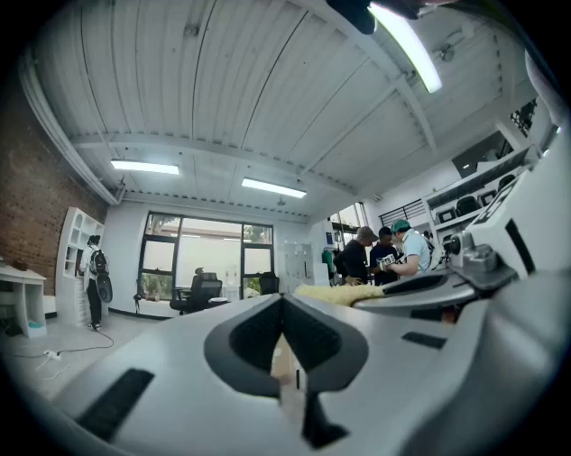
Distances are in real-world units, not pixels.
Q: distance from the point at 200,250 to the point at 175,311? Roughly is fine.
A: My estimate is 1.5 m.
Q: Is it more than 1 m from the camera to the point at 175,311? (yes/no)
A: yes
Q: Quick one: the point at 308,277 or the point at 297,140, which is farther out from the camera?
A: That would be the point at 308,277.
